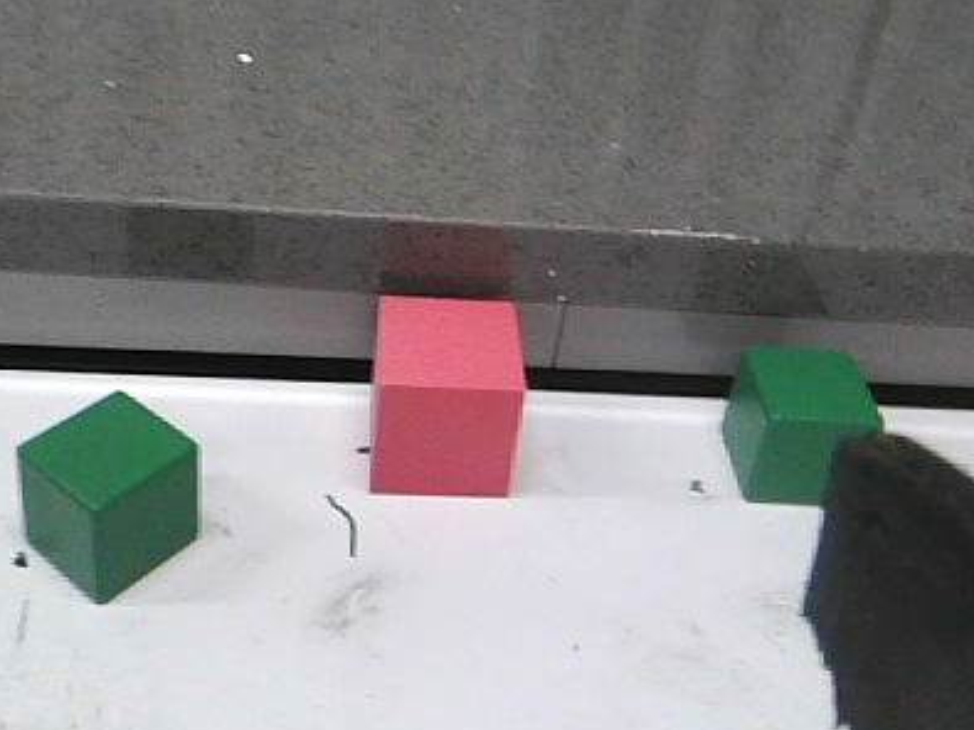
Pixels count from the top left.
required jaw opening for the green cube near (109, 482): 0.071 metres
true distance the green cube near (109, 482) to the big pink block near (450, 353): 0.142 metres
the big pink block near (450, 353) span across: 0.060 metres
